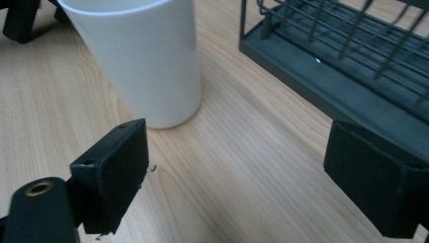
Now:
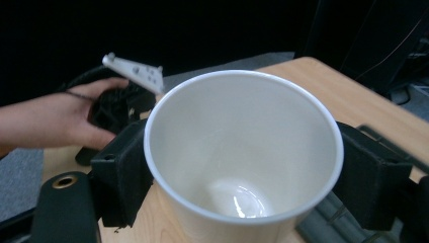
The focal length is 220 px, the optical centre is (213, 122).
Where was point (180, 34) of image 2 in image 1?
out of view
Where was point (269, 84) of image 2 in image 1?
out of view
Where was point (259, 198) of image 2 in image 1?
out of view
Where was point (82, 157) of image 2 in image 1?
[10, 28]
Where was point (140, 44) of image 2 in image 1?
out of view
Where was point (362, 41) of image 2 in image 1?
out of view
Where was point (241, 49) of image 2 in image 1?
out of view
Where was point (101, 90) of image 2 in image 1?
out of view
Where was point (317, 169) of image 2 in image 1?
out of view
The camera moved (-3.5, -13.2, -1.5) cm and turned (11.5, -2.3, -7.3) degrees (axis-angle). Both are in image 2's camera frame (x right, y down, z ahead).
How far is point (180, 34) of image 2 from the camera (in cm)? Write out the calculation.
In image 1: out of view, so can't triangulate
Estimated depth ≈ 112.0 cm
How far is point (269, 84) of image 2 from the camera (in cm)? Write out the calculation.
In image 1: out of view, so can't triangulate
Estimated depth ≈ 10.1 cm
